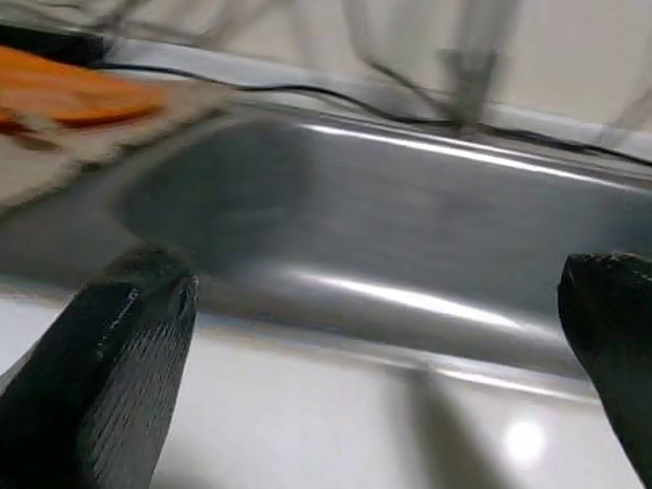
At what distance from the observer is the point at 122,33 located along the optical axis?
59.1 cm

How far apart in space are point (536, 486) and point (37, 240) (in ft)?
0.560

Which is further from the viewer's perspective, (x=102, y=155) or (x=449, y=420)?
(x=102, y=155)

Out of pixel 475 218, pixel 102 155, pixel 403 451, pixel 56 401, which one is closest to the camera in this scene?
pixel 56 401

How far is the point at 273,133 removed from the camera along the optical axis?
49.6cm

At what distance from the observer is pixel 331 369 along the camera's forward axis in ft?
0.453

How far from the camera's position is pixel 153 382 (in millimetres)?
79

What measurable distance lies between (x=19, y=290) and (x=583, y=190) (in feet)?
1.581

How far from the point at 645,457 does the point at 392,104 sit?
1.777 feet

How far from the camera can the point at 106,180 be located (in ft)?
0.975

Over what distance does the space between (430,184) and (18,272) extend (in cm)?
41.3

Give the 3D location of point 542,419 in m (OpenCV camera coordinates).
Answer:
(0.053, 0.042, 0.132)

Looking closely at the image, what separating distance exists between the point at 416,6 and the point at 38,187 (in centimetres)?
45.7

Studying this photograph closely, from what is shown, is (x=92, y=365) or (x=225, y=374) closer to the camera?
(x=92, y=365)

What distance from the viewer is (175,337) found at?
8.9 cm

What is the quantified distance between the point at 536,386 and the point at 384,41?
19.99 inches

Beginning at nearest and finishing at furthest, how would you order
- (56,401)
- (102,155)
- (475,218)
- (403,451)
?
(56,401) < (403,451) < (102,155) < (475,218)

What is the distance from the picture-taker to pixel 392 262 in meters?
0.552

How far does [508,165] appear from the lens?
510 millimetres

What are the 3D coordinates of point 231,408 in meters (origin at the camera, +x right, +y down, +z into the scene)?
(-0.021, 0.036, 0.123)

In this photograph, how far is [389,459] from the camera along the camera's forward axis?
116 mm

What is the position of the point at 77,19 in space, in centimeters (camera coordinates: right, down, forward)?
(-27.0, -24.5, 59.0)
